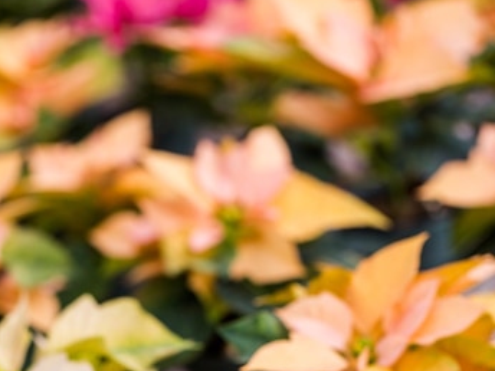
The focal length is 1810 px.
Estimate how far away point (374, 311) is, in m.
1.42
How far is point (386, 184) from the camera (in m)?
2.10
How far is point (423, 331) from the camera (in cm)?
137.1
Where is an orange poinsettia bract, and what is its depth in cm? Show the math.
Location: (229, 210)
Edge pixels: (94, 230), (376, 210)
Span in the image = √((376 − 94)² + (230 − 210)²) = 283 px
True span ≈ 27.3 cm
Depth = focal length × true span / span in the image = 1810 × 27.3 / 283 = 174.6 cm
